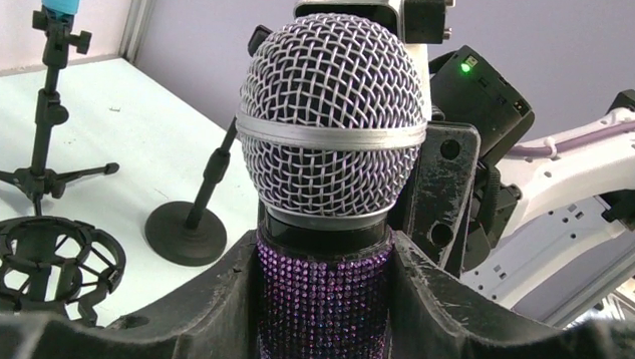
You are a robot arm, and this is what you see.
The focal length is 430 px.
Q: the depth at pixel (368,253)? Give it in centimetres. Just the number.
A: 11
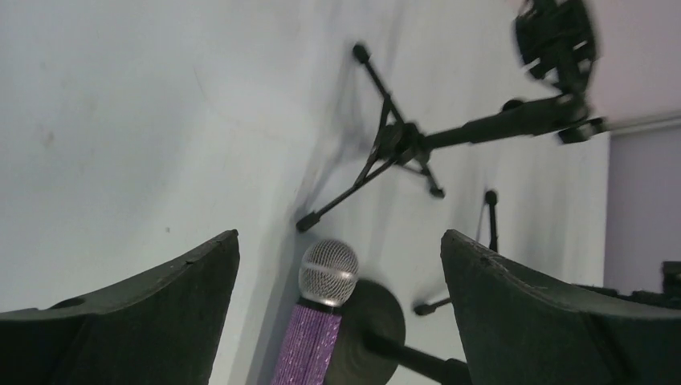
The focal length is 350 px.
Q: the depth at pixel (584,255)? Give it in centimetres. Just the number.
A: 69
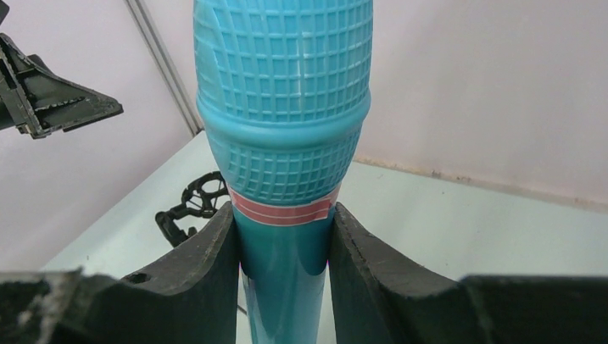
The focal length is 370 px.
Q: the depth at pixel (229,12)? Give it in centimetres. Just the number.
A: 7
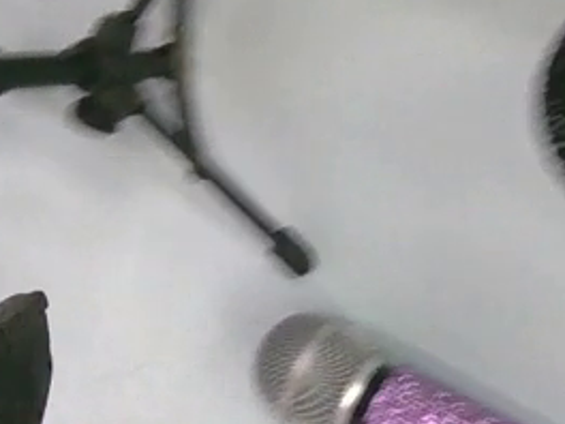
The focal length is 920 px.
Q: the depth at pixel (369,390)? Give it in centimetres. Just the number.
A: 38
